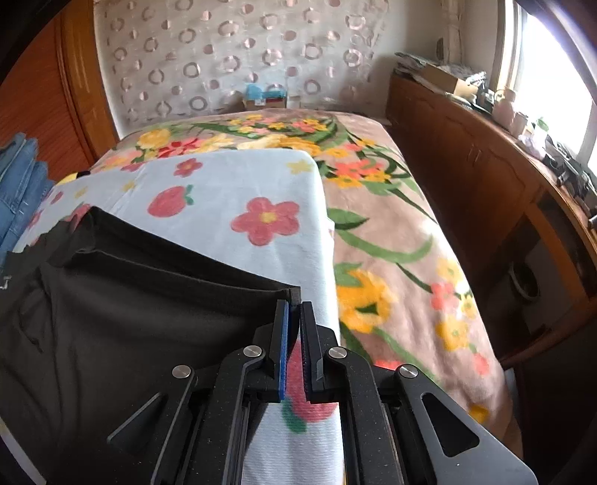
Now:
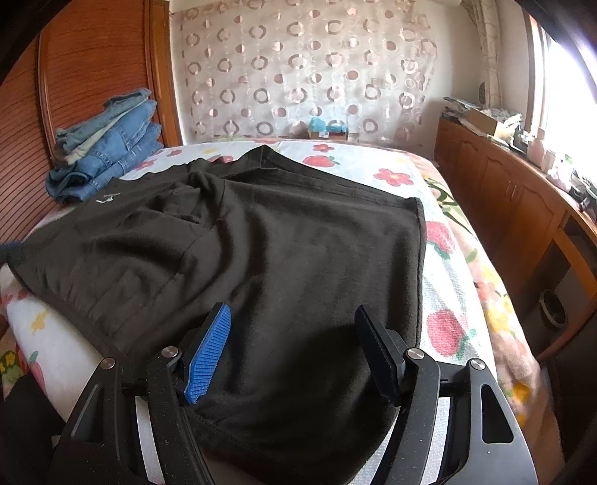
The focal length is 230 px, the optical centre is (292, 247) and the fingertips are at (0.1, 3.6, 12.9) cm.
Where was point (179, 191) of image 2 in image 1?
[29, 302]
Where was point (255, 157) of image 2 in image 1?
[88, 225]
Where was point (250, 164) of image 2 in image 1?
[83, 238]
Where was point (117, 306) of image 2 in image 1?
out of view
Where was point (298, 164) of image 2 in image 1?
[130, 228]
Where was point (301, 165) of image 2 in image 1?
[133, 229]
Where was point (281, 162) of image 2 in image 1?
[115, 226]
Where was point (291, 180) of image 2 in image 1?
[114, 268]
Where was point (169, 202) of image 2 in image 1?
[26, 316]
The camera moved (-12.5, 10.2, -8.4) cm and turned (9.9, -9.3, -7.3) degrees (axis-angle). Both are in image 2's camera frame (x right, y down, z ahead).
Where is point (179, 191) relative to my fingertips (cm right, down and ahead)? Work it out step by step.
Same point in image 1: (29, 302)
Lens distortion: too large to triangulate
Estimated depth: about 21.7 cm
Right of the camera: about -11.9 cm
Down from the camera: about -5.8 cm
Offset = (right, down, depth) - fingertips = (-11.9, -5.8, 21.7) - (0.1, 3.6, 12.9) = (-12.0, -9.4, 8.8) cm
Would closing now pinch that exact spot? no
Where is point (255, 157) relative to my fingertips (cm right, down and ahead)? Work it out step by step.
Same point in image 1: (88, 225)
Lens distortion: too large to triangulate
Estimated depth: about 27.8 cm
Right of the camera: about -4.7 cm
Down from the camera: about -11.6 cm
Offset = (right, down, depth) - fingertips = (-4.7, -11.6, 27.8) - (0.1, 3.6, 12.9) = (-4.8, -15.2, 14.9) cm
Would closing now pinch that exact spot? no
